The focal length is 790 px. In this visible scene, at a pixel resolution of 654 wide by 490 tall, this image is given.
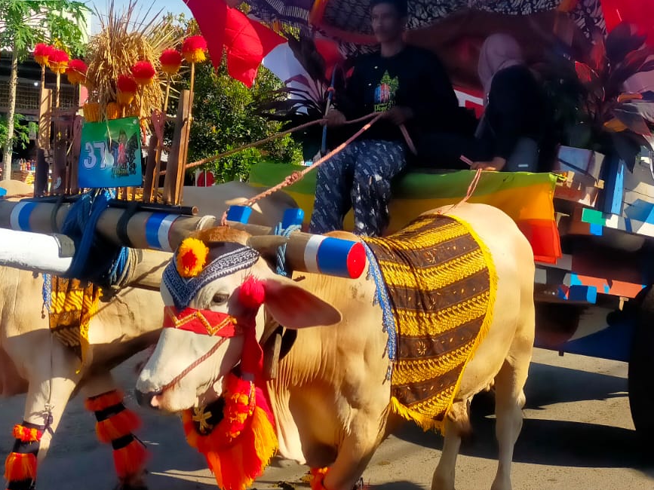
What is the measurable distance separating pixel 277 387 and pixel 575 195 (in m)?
1.89

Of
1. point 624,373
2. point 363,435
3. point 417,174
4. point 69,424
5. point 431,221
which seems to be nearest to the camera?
point 363,435

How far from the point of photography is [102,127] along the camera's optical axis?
3229 mm

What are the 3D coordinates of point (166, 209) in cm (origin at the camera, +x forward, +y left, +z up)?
(283, 59, 13)

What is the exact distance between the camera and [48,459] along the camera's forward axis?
4.51 m

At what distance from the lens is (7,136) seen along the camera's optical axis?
12775 mm

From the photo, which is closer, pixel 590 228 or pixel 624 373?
pixel 590 228

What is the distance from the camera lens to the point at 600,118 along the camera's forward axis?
4254 millimetres

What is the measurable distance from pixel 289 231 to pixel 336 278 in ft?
1.34

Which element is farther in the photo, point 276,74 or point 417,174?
point 276,74

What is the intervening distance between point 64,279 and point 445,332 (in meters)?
1.64

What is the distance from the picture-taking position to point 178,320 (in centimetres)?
248

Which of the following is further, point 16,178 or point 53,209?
point 16,178

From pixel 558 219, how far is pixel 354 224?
3.29 feet

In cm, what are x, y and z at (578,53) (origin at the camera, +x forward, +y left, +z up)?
(460, -142, 109)

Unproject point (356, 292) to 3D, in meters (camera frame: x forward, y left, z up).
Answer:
(2.95, -0.11, -0.18)

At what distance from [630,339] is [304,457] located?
252 cm

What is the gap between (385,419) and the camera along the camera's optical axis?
122 inches

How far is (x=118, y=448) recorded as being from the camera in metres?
3.92

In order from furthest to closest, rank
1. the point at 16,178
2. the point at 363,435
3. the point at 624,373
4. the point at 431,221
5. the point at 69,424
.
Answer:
the point at 16,178, the point at 624,373, the point at 69,424, the point at 431,221, the point at 363,435

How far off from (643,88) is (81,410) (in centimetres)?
406

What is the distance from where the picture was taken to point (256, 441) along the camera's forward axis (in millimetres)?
2714

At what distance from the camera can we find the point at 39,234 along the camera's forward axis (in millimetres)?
2554
